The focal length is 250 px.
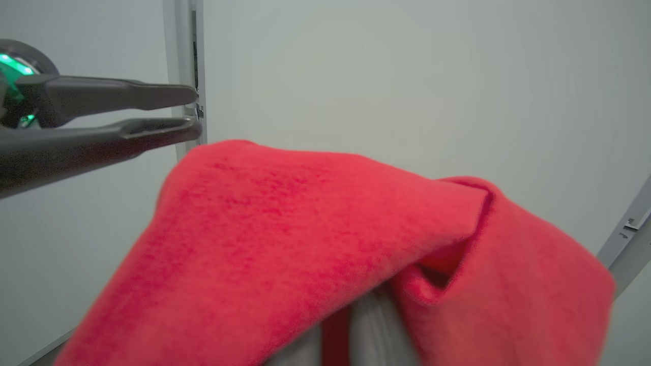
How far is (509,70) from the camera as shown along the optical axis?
0.413 m

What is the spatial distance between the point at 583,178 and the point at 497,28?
11.94 inches

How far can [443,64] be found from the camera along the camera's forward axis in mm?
445

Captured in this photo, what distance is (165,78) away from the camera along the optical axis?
53.9 centimetres

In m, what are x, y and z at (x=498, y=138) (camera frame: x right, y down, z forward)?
(0.319, -0.083, 0.452)

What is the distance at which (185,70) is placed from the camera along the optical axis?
0.586 meters

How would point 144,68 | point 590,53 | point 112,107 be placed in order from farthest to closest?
point 144,68
point 590,53
point 112,107

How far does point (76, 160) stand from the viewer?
0.104 m

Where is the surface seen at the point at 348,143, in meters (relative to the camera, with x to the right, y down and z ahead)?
(0.052, -0.088, 0.564)

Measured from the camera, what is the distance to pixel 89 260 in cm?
50.2

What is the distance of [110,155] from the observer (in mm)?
111

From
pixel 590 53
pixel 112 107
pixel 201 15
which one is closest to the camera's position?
pixel 112 107

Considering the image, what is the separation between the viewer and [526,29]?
1.265ft

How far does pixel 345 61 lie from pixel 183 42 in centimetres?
37.3

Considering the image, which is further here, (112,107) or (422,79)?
(422,79)

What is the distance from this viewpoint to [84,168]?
10.7 cm

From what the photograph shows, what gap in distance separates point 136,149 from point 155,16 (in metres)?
0.544

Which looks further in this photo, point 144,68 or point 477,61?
point 144,68

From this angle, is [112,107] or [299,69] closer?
[112,107]

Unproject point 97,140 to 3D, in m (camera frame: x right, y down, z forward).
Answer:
(-0.101, -0.019, 0.106)

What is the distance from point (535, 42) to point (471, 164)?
22.2cm

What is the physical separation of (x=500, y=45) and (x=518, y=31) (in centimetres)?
3.1
